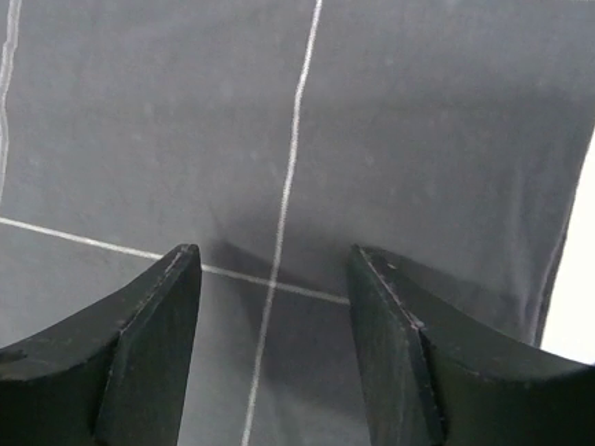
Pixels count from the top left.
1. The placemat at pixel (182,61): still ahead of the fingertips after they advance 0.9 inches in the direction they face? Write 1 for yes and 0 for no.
1
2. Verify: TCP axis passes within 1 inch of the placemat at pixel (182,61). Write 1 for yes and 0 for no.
0
